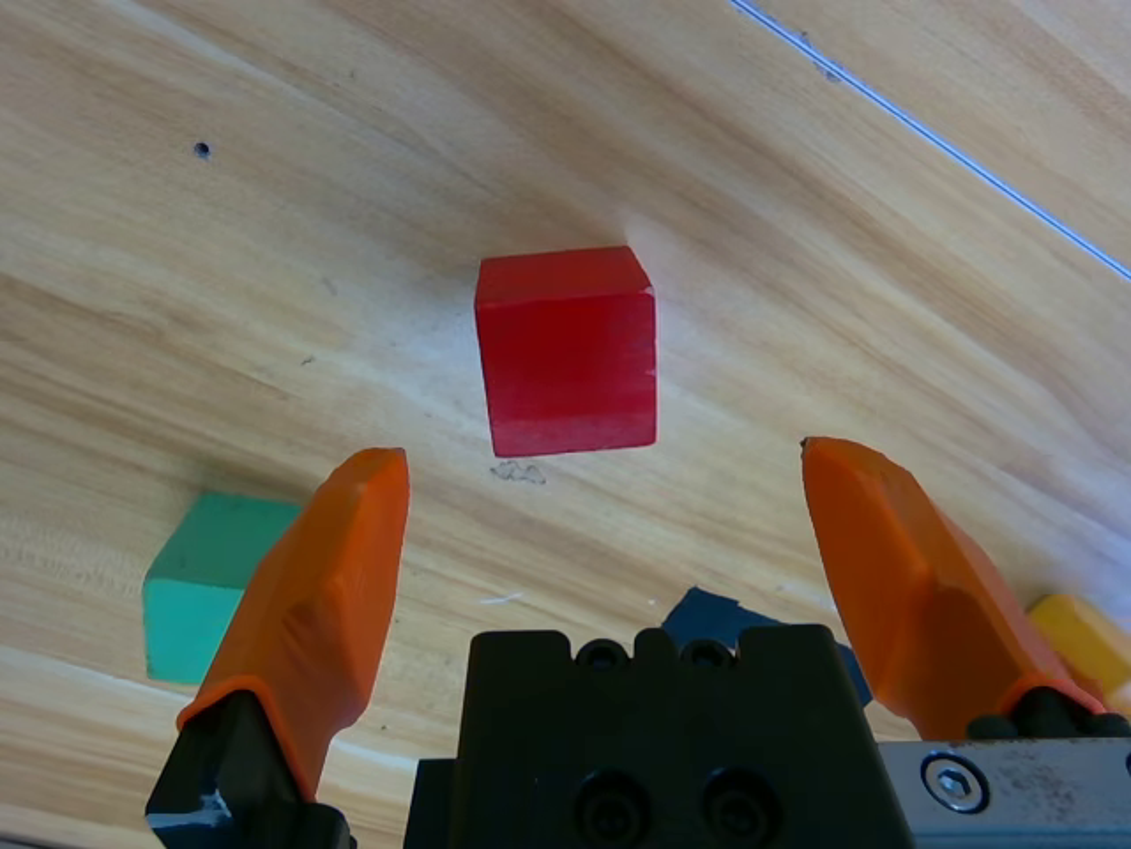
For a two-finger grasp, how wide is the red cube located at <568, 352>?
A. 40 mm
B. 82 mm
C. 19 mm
A.
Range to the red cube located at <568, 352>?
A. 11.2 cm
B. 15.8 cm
B.
